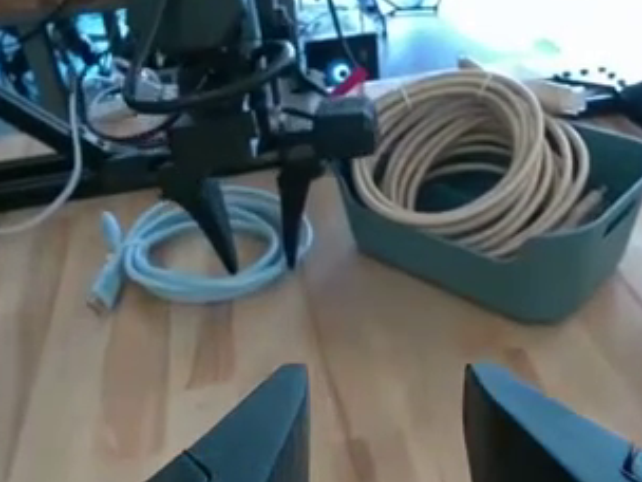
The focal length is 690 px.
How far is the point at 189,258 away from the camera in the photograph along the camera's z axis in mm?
540

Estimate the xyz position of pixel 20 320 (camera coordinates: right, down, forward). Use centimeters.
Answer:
(-21.6, 5.7, 49.8)

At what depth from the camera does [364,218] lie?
490 millimetres

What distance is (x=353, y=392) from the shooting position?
0.41 m

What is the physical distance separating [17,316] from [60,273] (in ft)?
0.18

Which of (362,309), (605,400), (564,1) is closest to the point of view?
(605,400)

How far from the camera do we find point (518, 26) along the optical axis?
3.29 meters

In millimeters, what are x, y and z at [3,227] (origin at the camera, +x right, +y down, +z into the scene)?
(-276, -11, 608)

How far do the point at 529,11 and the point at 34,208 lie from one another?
3294 mm

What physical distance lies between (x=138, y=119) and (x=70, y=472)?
0.42 metres

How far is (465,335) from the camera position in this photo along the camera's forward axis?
438 millimetres

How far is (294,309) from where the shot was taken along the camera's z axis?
0.48 meters

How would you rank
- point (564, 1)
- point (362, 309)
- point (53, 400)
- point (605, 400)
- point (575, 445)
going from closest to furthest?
1. point (575, 445)
2. point (605, 400)
3. point (53, 400)
4. point (362, 309)
5. point (564, 1)

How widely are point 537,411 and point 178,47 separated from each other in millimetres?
327

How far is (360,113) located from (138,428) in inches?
9.08

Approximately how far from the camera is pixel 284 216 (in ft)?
1.57

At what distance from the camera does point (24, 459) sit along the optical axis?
0.39 m

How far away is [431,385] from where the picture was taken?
403mm

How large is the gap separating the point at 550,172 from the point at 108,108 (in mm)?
469

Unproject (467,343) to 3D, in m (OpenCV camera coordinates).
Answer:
(0.092, 0.065, 0.430)

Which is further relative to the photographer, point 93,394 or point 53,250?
point 53,250

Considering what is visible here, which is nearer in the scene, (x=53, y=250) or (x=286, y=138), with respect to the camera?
(x=286, y=138)

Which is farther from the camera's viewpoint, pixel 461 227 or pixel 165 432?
pixel 461 227
